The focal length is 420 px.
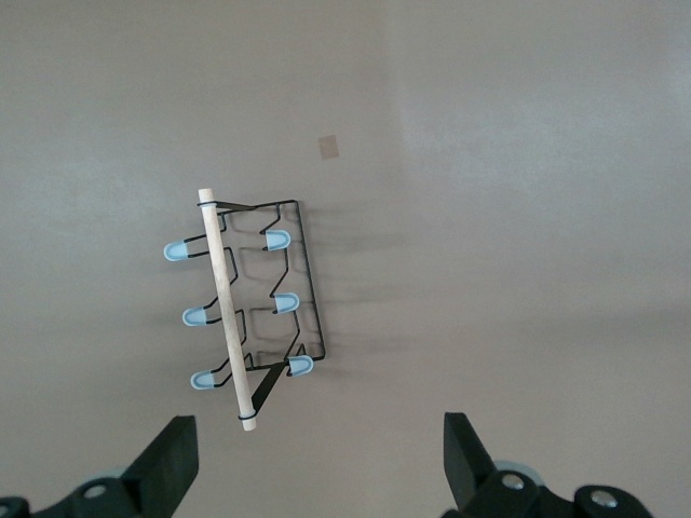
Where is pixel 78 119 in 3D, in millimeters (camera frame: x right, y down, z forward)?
(-376, -201, 576)

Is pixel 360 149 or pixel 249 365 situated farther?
pixel 249 365

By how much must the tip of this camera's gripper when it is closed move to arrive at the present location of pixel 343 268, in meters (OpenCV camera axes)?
(0.003, -0.056, 0.421)

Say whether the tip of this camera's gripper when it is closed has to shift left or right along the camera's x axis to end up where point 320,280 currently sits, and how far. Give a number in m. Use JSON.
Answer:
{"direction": "left", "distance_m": 0.030}

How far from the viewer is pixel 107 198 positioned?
1.924 ft

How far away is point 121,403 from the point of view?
2.026 feet

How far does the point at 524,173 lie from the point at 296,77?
13.13 inches

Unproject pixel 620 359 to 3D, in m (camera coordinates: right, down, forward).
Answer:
(0.383, 0.136, 0.585)

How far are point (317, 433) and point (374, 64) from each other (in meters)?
0.524

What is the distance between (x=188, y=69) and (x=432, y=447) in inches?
24.90

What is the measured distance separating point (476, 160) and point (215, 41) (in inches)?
15.23

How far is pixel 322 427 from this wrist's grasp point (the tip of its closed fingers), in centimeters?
48.1

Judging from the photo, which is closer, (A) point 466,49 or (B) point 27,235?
(A) point 466,49

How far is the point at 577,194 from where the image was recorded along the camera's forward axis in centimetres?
56.4

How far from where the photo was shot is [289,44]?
556mm

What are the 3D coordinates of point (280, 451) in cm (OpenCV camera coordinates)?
(-10.2, 27.8, 61.7)

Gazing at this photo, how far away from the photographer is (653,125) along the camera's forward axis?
552mm

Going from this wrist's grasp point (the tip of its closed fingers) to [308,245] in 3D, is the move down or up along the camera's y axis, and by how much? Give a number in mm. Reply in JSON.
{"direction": "up", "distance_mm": 88}

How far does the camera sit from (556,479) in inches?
23.86

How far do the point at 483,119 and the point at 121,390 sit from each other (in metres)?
0.645

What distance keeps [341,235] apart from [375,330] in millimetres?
142

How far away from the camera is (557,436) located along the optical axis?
60.0cm

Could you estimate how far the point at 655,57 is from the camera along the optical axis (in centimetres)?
54.3

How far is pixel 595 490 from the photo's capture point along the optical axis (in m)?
0.098
